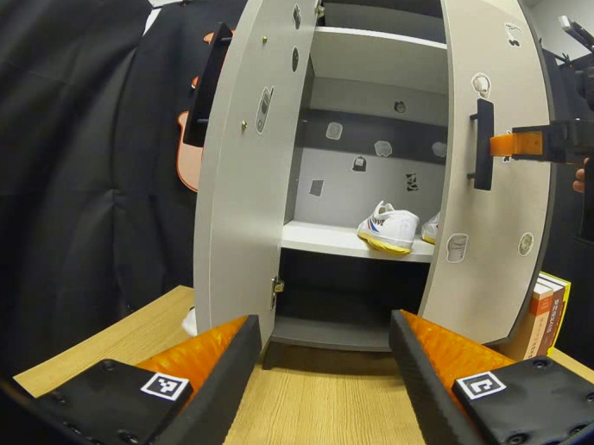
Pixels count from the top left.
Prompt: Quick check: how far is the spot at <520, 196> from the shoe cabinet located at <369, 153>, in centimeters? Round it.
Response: 41 centimeters

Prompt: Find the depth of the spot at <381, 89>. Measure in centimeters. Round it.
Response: 64 centimeters

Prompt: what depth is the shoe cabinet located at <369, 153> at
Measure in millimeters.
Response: 681 millimeters

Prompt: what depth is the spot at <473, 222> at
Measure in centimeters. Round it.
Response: 36 centimeters

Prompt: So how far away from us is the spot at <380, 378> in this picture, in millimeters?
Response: 538 millimeters

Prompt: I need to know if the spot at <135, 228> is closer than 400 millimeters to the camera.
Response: Nope

